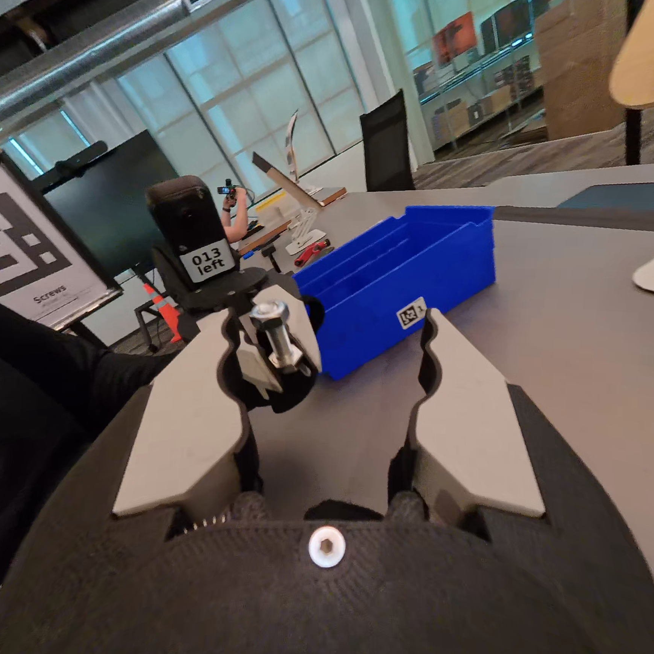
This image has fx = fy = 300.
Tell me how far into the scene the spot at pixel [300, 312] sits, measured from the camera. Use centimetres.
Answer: Looks like 19.7 cm.
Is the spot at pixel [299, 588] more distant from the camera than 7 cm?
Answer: no
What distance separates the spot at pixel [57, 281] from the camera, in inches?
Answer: Maybe 24.2 in.
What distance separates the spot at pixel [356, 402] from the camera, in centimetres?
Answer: I'd say 36.1 cm.
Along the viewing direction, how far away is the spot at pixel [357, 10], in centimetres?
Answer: Looks like 417.1 cm.
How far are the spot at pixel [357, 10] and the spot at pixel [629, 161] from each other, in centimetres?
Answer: My estimate is 449.4 cm.
